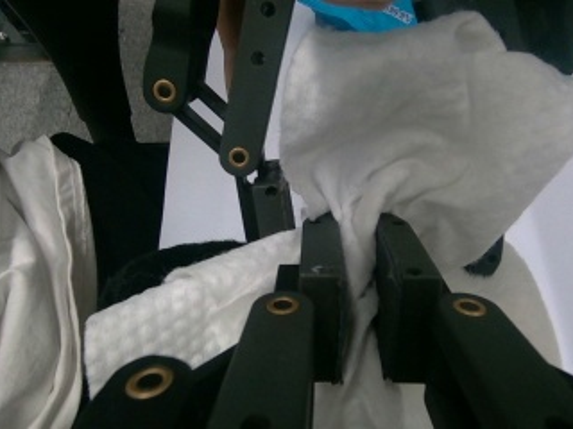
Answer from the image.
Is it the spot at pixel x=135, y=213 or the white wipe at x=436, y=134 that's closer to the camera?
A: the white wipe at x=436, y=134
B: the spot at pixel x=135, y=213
A: the white wipe at x=436, y=134
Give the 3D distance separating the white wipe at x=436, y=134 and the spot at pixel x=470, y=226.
24 millimeters
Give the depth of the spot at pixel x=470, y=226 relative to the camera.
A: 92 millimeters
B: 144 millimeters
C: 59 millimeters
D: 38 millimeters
A: 92 millimeters
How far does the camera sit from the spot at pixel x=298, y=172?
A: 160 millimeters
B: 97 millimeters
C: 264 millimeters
B: 97 millimeters
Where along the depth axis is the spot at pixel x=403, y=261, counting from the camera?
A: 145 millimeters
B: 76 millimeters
B: 76 millimeters
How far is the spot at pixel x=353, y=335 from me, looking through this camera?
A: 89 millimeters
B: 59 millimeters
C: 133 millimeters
A: 89 millimeters
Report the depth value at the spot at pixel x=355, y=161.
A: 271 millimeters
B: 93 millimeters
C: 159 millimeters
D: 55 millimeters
B: 93 millimeters
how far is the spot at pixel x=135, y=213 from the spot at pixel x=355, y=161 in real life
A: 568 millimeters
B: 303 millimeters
B: 303 millimeters
